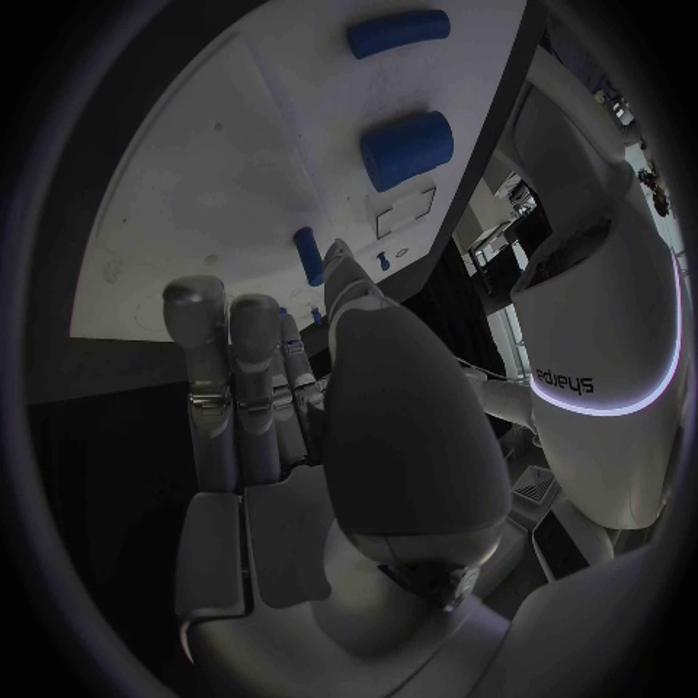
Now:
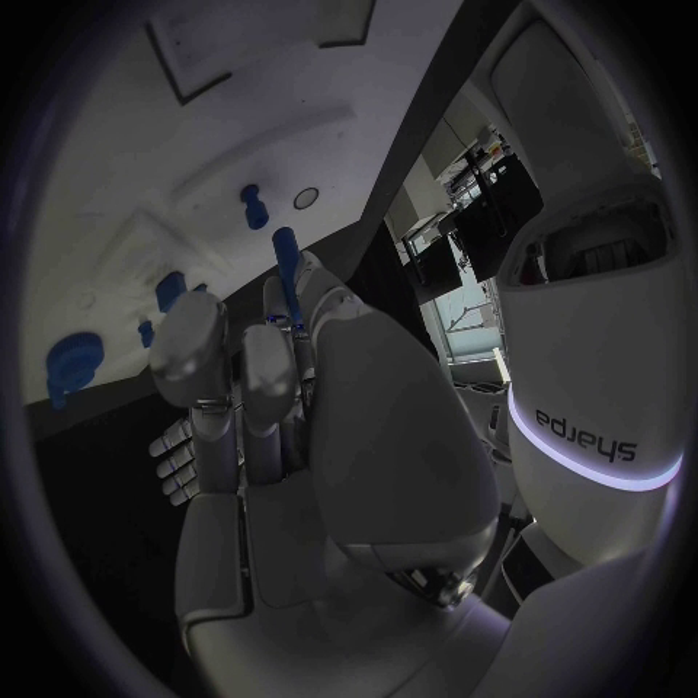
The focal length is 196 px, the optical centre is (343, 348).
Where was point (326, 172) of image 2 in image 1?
[412, 240]
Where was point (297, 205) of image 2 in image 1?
[397, 256]
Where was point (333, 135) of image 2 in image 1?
[416, 228]
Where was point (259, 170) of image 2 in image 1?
[386, 247]
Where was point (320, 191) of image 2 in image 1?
[409, 248]
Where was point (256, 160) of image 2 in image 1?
[386, 244]
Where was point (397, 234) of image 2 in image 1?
[464, 247]
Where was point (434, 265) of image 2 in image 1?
[500, 275]
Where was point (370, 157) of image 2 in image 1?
[433, 228]
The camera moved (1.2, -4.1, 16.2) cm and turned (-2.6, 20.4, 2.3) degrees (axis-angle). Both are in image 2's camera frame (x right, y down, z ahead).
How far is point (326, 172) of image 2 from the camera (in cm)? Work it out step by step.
In image 1: (412, 240)
Lens distortion: too large to triangulate
Depth by eye ≈ 12.6 cm
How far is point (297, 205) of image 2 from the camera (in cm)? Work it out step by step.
In image 1: (397, 256)
Lens distortion: too large to triangulate
Depth by eye ≈ 14.2 cm
